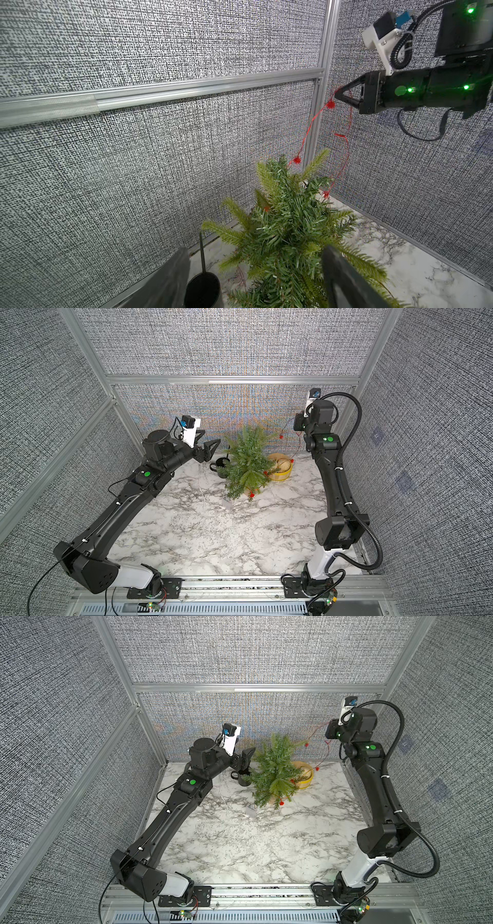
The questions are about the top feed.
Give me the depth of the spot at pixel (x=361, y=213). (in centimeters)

Roughly 67.4 cm

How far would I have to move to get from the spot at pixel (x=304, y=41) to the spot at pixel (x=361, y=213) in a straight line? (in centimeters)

Roughly 63.8 cm

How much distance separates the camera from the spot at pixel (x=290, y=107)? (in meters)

Roughly 0.677 m

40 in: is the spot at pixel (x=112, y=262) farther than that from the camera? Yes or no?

No

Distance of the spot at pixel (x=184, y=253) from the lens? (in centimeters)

Roughly 9.8 cm

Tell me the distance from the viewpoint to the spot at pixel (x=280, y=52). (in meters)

Roughly 0.549 m

